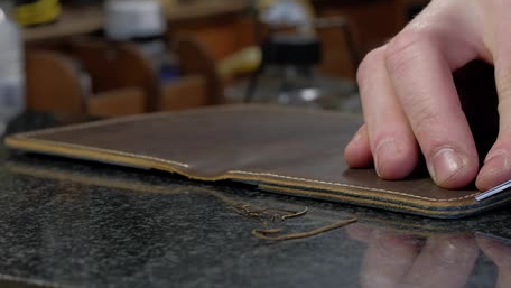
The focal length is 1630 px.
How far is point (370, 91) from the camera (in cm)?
88.6
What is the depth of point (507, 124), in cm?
81.5
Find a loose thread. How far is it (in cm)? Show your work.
Location: (300, 234)
Edge pixels: (254, 237), (358, 220)
Span in pixels = sqrt((358 - 254)**2 + (237 - 220)**2) = 105 px
Actual span ~ 4.8 cm
Depth = focal length * actual span / span in pixels = 1630 * 4.8 / 105 = 74.5 cm
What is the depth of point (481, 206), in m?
0.782
